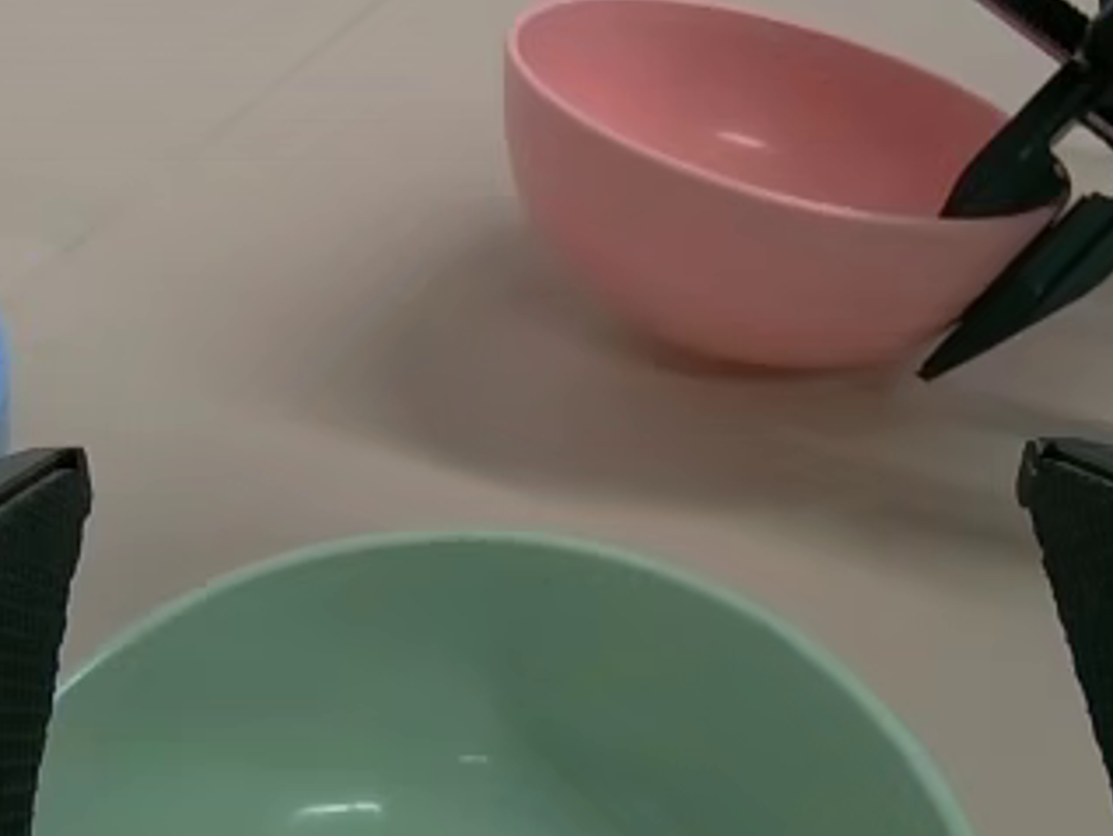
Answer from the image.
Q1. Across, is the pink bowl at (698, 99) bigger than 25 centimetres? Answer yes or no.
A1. No.

